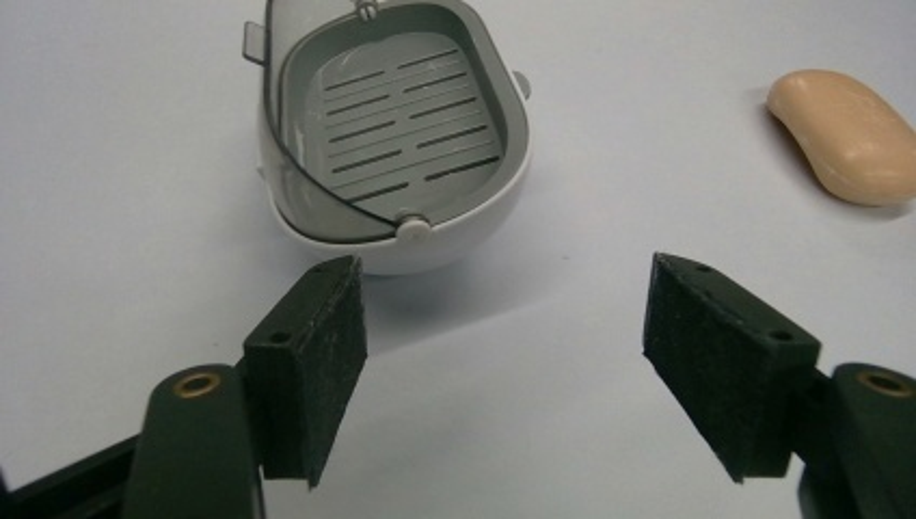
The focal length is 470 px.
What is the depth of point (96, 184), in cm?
18.9
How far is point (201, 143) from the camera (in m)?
0.21
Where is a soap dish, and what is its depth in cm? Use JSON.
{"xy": [394, 130], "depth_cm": 17.9}
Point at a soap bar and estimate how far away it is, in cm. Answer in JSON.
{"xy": [858, 135], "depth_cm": 21.9}
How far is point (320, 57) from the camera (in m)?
0.20
